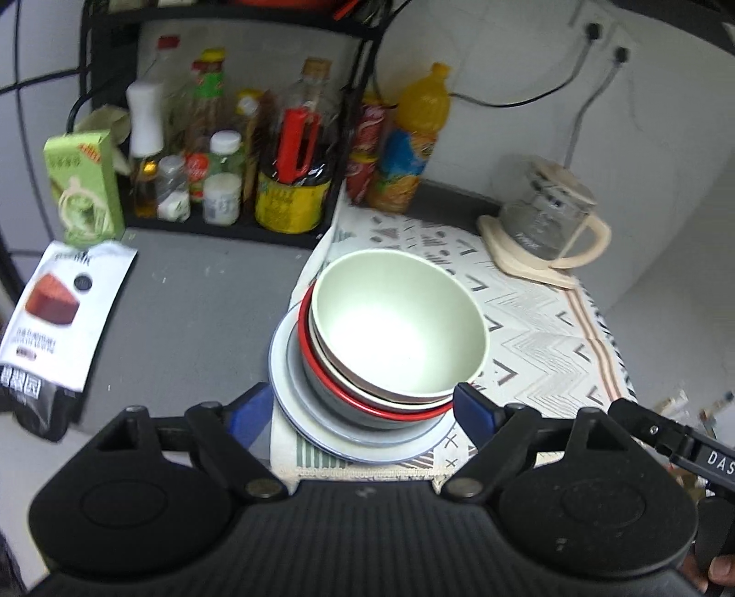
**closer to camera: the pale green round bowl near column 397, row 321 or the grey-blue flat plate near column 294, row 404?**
the grey-blue flat plate

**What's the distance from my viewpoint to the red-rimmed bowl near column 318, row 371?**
~0.254 m

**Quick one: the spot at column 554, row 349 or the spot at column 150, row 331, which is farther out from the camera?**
the spot at column 554, row 349

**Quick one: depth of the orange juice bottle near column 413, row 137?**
~0.486 m

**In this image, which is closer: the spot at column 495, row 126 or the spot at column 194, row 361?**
the spot at column 194, row 361

